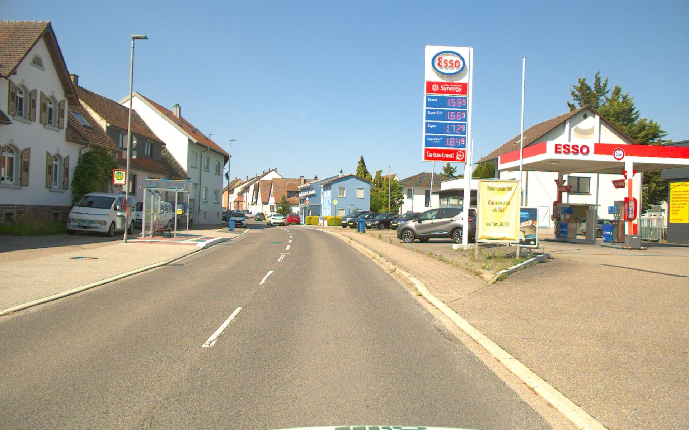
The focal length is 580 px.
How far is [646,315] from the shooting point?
867 cm

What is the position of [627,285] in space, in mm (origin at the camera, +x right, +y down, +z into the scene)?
(5853, 1478, 12211)

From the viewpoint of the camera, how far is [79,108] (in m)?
35.2

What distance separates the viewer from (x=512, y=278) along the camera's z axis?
1310 cm

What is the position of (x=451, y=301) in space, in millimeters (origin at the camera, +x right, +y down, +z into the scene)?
(1719, 1466, 9840)

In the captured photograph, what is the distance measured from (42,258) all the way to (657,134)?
61430 millimetres

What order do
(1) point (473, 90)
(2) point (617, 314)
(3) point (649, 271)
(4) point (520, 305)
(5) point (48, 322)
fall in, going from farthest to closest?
(1) point (473, 90) > (3) point (649, 271) > (4) point (520, 305) > (2) point (617, 314) > (5) point (48, 322)

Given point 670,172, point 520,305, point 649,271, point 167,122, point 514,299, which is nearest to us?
point 520,305

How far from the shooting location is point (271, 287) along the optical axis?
11.7m

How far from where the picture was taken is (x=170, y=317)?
8.41 metres

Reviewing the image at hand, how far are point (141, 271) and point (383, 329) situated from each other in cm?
900

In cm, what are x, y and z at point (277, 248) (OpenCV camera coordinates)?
(-312, 150, 2475)

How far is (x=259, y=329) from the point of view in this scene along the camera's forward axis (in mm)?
7477

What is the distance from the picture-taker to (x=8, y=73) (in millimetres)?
24716

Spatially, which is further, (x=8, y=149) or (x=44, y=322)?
(x=8, y=149)

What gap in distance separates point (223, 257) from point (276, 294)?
364 inches

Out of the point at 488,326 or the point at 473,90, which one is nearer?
the point at 488,326

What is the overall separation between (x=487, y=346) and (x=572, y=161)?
26.4m

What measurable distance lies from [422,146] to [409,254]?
4.27 metres

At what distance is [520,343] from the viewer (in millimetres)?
6903

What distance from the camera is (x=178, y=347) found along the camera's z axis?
651cm

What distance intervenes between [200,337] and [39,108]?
25203 millimetres

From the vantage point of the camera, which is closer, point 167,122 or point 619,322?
point 619,322
